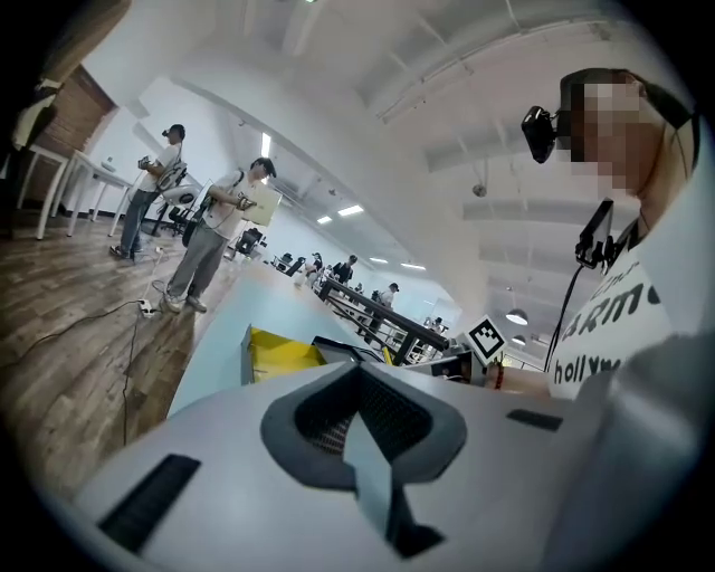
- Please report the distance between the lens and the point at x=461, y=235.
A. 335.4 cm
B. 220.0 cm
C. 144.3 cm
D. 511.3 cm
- A. 335.4 cm
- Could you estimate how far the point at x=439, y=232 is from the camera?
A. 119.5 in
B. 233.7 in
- A. 119.5 in
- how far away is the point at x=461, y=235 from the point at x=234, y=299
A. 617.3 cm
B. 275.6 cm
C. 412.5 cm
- C. 412.5 cm
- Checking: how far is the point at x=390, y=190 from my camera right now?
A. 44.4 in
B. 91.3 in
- B. 91.3 in
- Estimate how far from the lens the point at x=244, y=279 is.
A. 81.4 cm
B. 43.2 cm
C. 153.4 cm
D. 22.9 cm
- A. 81.4 cm
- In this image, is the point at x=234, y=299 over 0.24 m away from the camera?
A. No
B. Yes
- B. Yes
